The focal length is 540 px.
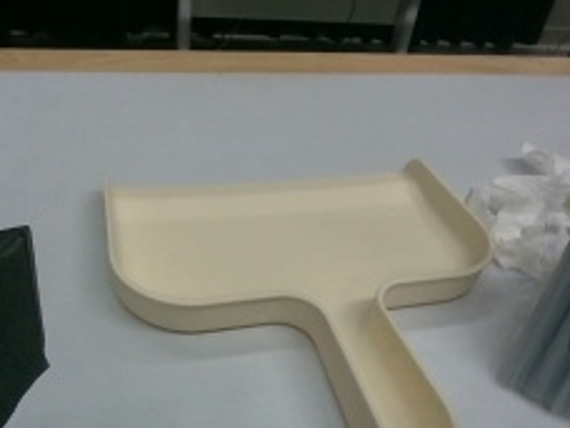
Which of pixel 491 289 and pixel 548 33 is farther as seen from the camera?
pixel 548 33

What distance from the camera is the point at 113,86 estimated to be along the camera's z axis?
0.372 metres

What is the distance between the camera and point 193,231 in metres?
0.256

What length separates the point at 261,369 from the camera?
20.1 centimetres

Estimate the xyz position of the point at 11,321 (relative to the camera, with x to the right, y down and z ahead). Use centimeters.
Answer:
(-4.0, 1.6, 7.6)

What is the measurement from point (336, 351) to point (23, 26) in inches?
71.37

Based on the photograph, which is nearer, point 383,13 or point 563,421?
point 563,421

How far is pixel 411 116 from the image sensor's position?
1.300ft

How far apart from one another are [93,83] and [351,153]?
0.603ft

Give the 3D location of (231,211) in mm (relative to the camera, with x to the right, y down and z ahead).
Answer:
(-28, -1, 273)

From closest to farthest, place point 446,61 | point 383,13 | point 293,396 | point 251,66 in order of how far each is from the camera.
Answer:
point 293,396, point 251,66, point 446,61, point 383,13

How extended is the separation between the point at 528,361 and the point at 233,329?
0.370ft

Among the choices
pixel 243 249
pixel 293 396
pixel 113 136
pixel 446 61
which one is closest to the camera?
pixel 293 396

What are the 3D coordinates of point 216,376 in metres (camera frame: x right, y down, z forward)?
(-0.025, 0.059, 0.195)

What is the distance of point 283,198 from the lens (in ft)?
0.944

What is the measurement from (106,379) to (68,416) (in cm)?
1.8

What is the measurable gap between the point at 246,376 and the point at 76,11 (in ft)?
5.600

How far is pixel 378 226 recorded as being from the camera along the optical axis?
28.0 cm

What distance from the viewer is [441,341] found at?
0.736ft

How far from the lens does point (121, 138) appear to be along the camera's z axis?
319 mm

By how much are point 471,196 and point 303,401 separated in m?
0.172

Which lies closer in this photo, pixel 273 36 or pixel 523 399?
pixel 523 399

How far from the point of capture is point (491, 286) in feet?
0.843
